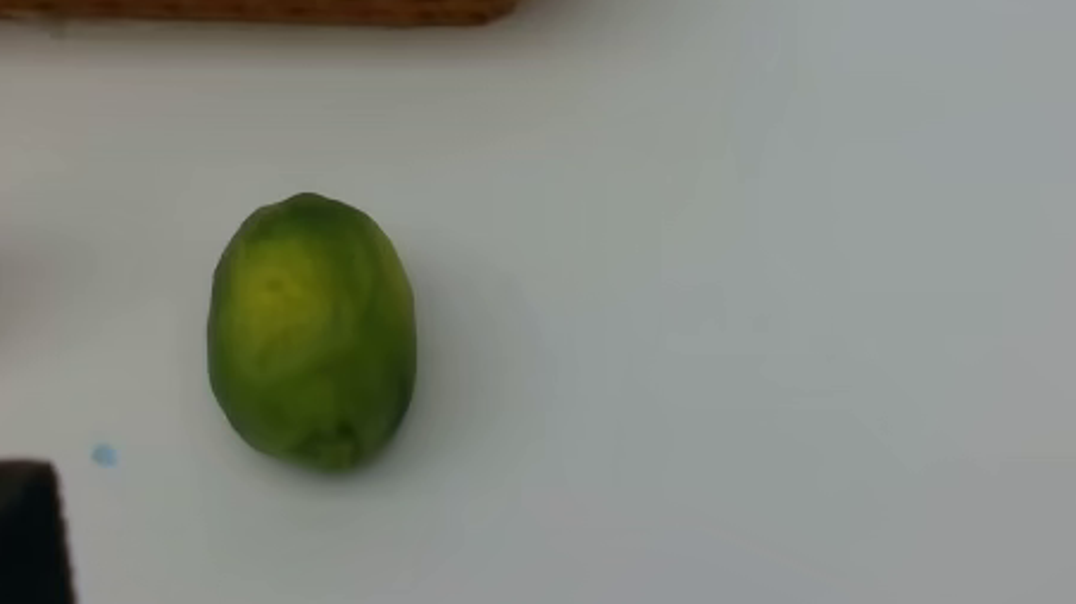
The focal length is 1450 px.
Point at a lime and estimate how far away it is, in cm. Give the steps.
Position in the image: (313, 326)
Edges: (311, 193), (311, 469)
Size in the image = 469 − 193 = 276 px
Actual size ≈ 8.0 cm
Depth = focal length × actual size / size in the image = 1450 × 8.0 / 276 = 42.0 cm
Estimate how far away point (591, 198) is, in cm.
49.7
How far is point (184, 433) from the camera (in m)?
0.43
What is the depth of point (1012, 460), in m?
0.43
